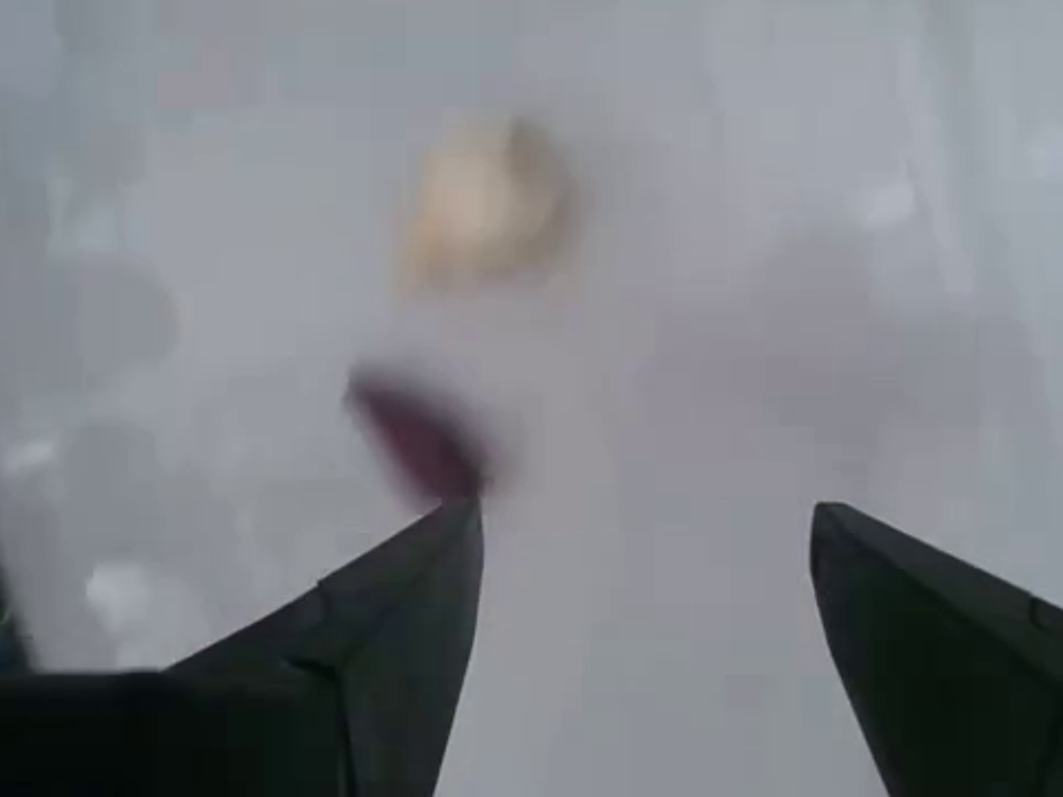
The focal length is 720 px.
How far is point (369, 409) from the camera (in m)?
0.238
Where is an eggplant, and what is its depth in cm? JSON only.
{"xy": [418, 434], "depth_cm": 23.1}
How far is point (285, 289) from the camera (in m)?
0.260
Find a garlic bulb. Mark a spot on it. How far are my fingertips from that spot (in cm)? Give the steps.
Where the fingertips would meet: at (655, 525), depth ≈ 10.9 cm
Garlic bulb: at (484, 200), depth ≈ 23.0 cm
Forward = object depth − fingertip depth = 23.0 − 10.9 = 12.1 cm
Right of the fingertips ≈ -4.3 cm
Down from the fingertips ≈ -8.3 cm
Distance = √(forward² + right² + down²) = √(12.1² + (-4.3)² + (-8.3)²) = 15.3 cm
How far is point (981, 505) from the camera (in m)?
0.207
